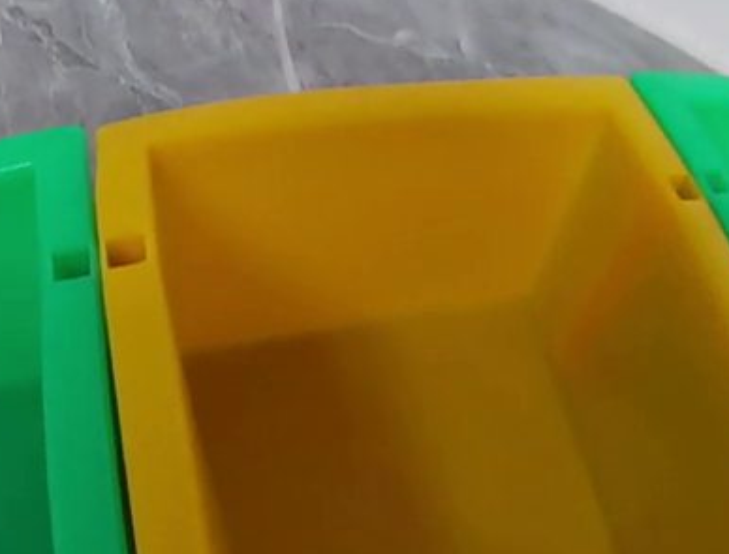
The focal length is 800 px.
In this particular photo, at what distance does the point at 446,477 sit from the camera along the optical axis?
0.19m

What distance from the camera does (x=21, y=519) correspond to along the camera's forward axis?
0.17m

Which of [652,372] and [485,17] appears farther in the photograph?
[485,17]

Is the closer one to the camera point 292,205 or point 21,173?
point 21,173

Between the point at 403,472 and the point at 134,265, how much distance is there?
9.6cm

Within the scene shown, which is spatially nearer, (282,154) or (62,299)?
(62,299)

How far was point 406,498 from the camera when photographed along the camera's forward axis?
18.8 centimetres

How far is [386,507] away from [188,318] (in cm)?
6.7

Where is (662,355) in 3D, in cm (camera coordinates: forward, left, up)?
(16.1, -6.5, -1.5)

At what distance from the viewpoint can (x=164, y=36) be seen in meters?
0.28

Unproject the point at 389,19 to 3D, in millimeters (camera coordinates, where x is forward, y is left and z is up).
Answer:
(301, -12, 103)

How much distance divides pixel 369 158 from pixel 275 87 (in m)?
0.12

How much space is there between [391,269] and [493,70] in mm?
128

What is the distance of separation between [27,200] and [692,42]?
0.32 m

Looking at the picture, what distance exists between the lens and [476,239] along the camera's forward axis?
0.20m

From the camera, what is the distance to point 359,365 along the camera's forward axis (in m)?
0.21

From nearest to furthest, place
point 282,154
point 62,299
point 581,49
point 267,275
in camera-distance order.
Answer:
1. point 62,299
2. point 282,154
3. point 267,275
4. point 581,49

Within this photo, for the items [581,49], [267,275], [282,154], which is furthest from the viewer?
[581,49]

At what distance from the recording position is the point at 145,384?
0.11 m

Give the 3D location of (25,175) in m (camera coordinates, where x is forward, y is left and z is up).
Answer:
(0.139, 0.063, 0.021)

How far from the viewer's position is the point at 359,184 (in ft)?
0.56

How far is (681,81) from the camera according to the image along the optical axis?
0.575ft

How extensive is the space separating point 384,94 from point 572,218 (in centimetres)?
6.2
